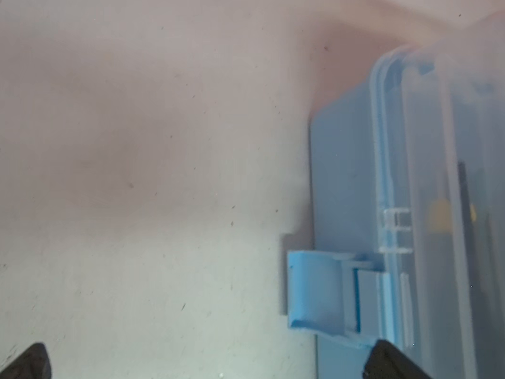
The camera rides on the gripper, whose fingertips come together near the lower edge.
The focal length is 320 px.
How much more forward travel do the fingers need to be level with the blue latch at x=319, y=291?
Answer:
9.2 cm
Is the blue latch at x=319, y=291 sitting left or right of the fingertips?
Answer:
right
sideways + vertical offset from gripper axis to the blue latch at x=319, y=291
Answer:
right by 7.5 cm and down by 6.4 cm
